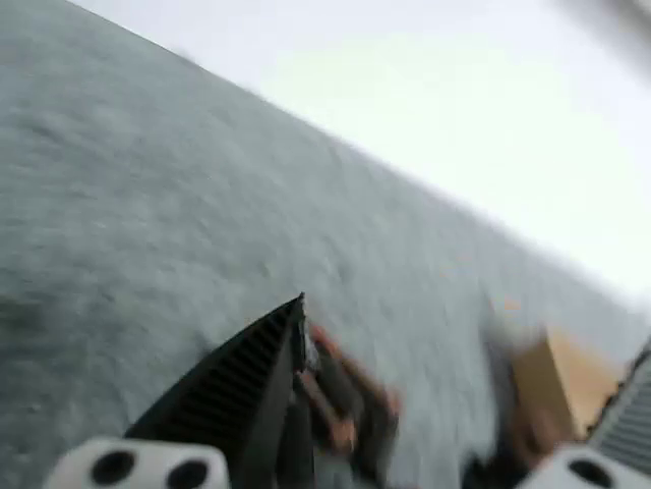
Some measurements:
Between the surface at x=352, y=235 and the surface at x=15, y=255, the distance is 226 millimetres.
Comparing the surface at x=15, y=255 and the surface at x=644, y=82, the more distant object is the surface at x=644, y=82.
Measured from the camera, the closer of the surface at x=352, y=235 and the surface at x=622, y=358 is the surface at x=352, y=235.
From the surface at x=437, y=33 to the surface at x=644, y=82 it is 224 millimetres.
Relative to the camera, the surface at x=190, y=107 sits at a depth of 358 millimetres.
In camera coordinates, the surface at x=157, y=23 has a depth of 387 millimetres.
